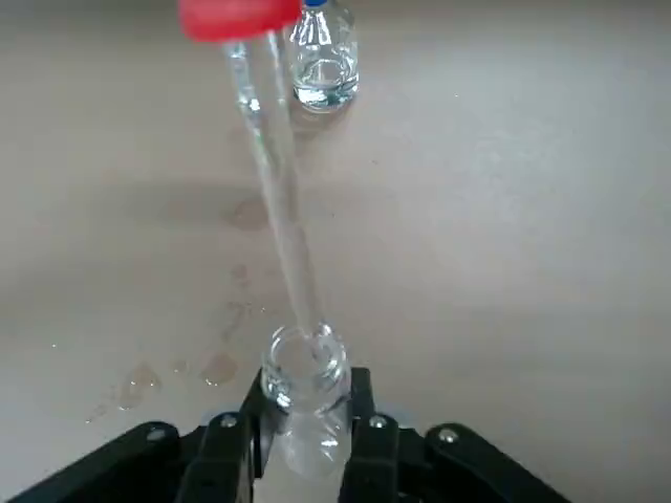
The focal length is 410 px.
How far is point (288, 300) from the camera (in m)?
0.287
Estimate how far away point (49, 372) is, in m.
0.281
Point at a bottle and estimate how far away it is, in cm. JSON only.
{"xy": [322, 41], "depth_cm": 30.6}
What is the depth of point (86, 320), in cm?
29.4
